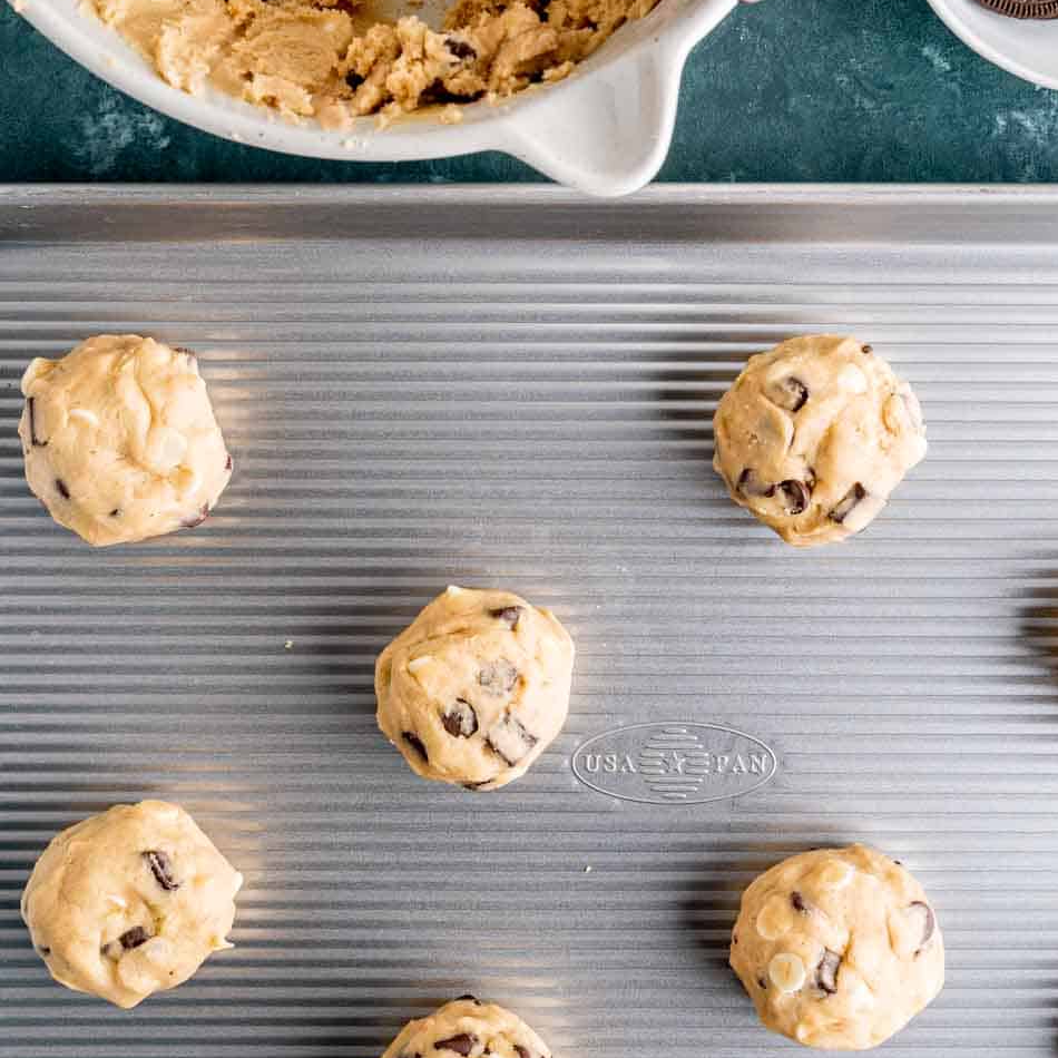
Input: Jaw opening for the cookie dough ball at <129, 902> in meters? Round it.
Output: 0.05 metres
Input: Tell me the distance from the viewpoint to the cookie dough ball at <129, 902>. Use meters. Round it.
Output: 0.53 metres
